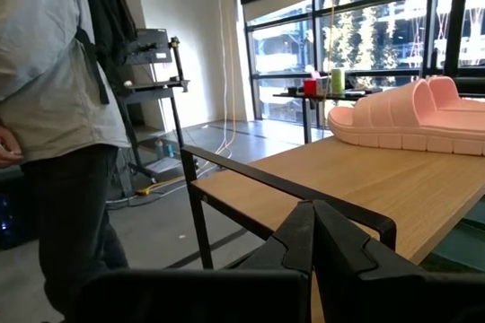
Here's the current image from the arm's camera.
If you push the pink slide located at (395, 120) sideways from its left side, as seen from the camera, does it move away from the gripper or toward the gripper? Away from the gripper
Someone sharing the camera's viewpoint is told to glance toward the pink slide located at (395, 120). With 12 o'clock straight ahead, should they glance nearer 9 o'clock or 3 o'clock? 3 o'clock
